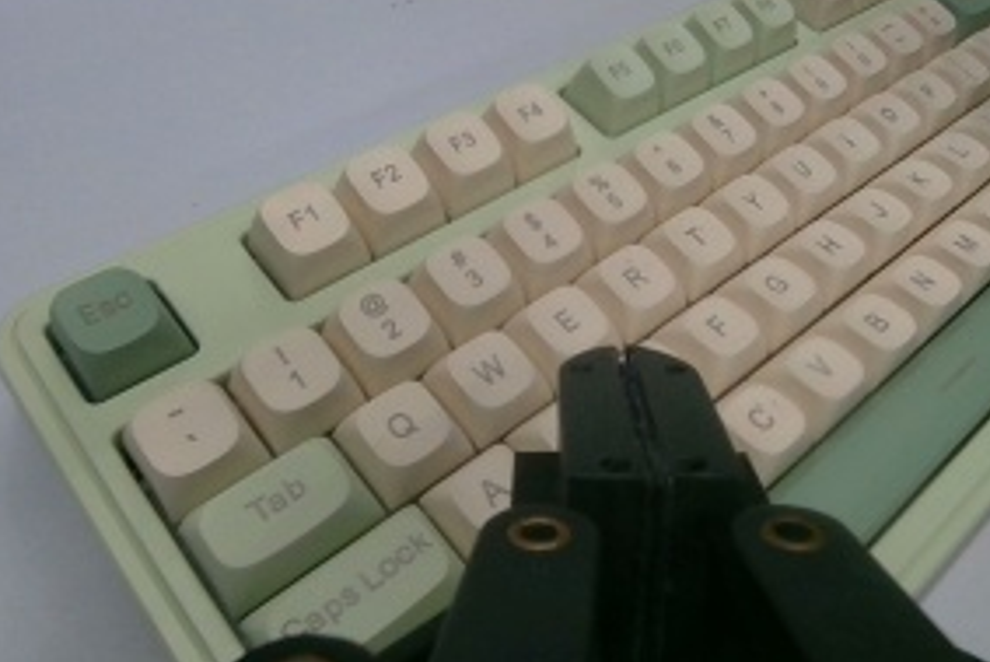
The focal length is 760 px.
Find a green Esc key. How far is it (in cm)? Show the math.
Location: (124, 341)
Opposite edges: (92, 279), (142, 379)
Span in the image = sqrt((142 - 92)^2 + (379 - 279)^2) = 112 px
Physical span ≈ 1.9 cm
Depth = focal length * physical span / span in the image = 760 * 1.9 / 112 = 12.9 cm
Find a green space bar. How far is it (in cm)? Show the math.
Location: (858, 478)
Opposite edges: (914, 355), (978, 424)
Span in the image = sqrt((978 - 914)^2 + (424 - 355)^2) = 94 px
Physical span ≈ 1.8 cm
Depth = focal length * physical span / span in the image = 760 * 1.8 / 94 = 14.6 cm
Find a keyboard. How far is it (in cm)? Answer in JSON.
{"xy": [792, 194], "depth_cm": 17.6}
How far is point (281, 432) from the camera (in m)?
0.127
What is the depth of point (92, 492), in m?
0.121
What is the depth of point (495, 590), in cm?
6.0
